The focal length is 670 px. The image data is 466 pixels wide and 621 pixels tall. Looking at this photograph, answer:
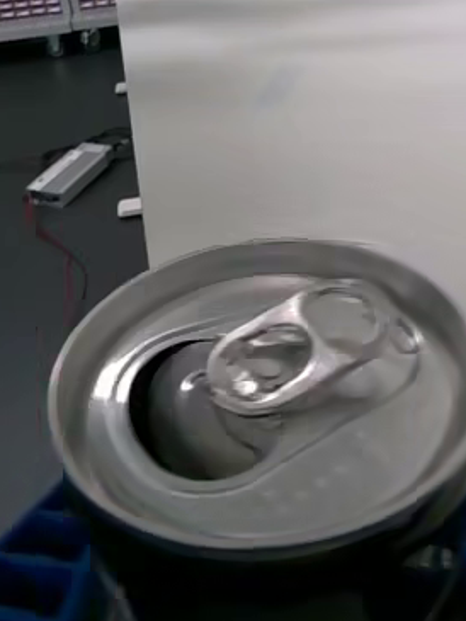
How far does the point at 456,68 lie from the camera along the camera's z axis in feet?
1.46

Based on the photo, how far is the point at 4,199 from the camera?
2.17m

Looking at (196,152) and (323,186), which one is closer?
(323,186)

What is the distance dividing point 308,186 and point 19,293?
5.041 ft

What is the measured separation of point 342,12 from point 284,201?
1.158ft

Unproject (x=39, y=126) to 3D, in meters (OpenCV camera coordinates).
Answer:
(-0.761, -0.729, 2.633)

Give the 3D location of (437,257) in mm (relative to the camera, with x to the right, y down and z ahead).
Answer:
(85, -22, 271)

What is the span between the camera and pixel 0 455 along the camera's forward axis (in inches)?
52.23

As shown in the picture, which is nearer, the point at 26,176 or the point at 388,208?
the point at 388,208

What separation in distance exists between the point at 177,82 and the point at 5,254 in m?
1.55

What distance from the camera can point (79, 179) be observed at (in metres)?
2.14

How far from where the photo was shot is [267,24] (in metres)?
0.57

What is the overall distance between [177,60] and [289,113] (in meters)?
0.15

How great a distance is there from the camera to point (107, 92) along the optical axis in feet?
9.43

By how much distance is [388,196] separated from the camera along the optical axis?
1.029 feet

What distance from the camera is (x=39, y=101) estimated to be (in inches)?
112.92

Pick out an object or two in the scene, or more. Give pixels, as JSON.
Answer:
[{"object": "aluminum can", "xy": [274, 519]}]

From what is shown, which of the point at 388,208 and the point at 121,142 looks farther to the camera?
the point at 121,142
